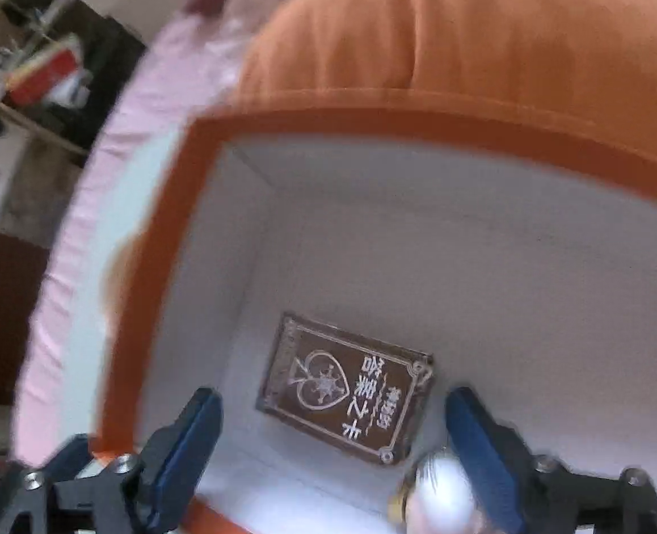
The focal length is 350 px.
Prompt: how far away is the point at (467, 504) from the camera in this shot
A. 13.0 centimeters B. 7.2 centimeters
Response: B. 7.2 centimeters

Prompt: Let me know the depth of the point at (79, 135).
A. 115.6 centimeters B. 244.7 centimeters
Response: A. 115.6 centimeters

Prompt: At what distance from the camera does the point at (241, 307) appear?
A. 6.5 centimeters B. 14.6 centimeters C. 21.9 centimeters D. 9.7 centimeters
Response: B. 14.6 centimeters

Prompt: How far away from the viewer does the point at (295, 468) sit?
A. 12.1 centimeters B. 17.4 centimeters C. 8.4 centimeters D. 5.9 centimeters
Response: A. 12.1 centimeters

Prompt: What's the camera depth reading for the point at (361, 242)?
A. 28.6 centimeters B. 13.5 centimeters
Response: B. 13.5 centimeters

Prompt: which of the point at (581, 399) and the point at (210, 302) does the camera see from farther away
A. the point at (210, 302) B. the point at (581, 399)
Response: A. the point at (210, 302)

Prompt: how far between the point at (210, 302) and the point at (361, 242)
A. 12.3 centimeters B. 6.3 centimeters
Response: B. 6.3 centimeters

